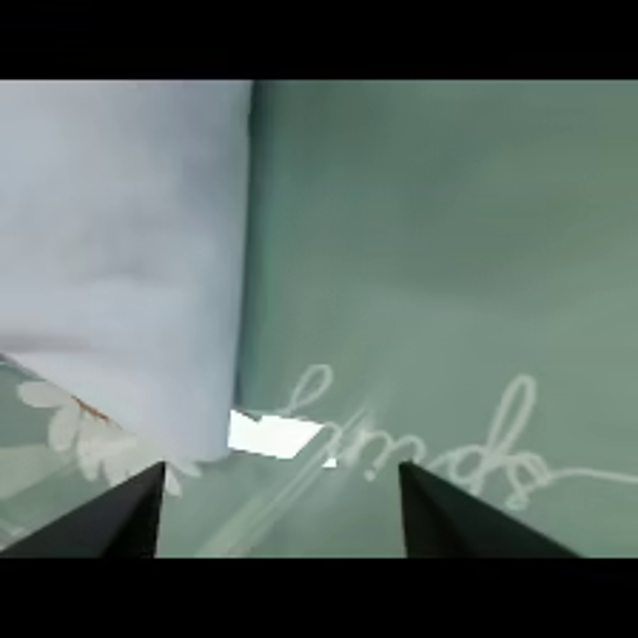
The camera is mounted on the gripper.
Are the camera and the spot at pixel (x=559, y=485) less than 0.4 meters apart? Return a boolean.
true
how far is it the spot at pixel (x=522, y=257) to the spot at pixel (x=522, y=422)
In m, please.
0.052 meters
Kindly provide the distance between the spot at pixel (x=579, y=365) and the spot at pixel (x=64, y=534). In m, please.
0.140 meters
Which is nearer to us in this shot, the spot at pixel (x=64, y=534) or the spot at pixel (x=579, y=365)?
the spot at pixel (x=64, y=534)
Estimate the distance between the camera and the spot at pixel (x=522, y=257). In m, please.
0.178 meters
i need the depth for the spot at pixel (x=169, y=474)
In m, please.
0.304 meters
